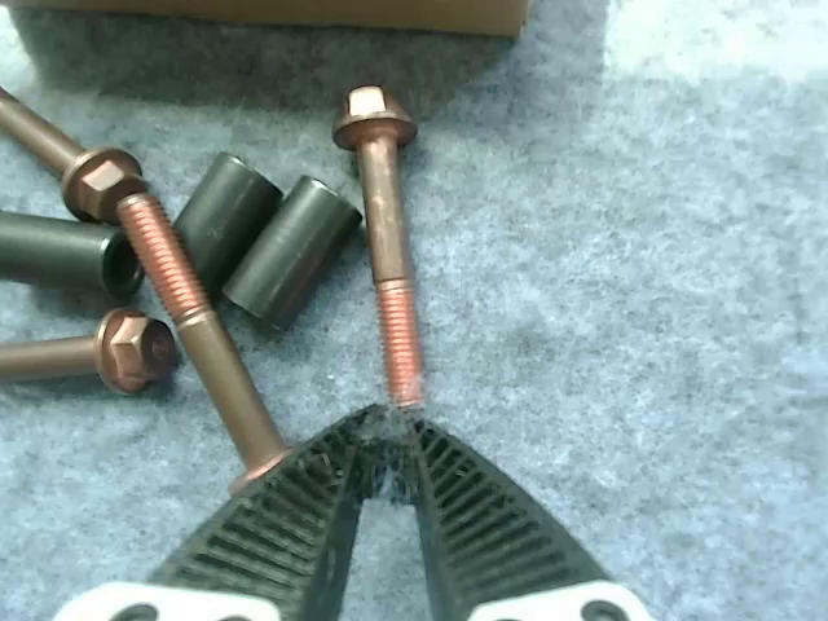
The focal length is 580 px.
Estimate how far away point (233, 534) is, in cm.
8.8
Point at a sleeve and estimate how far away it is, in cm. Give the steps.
Position in the image: (295, 250)
Edges: (251, 314), (335, 193)
Apparent size = √((335 − 251)² + (314 − 193)²) = 147 px
Real size ≈ 3.4 cm
Distance = focal length × real size ÷ apparent size = 580 × 3.4 ÷ 147 = 13.4 cm
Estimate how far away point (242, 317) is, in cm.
14.9
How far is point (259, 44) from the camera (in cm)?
16.0
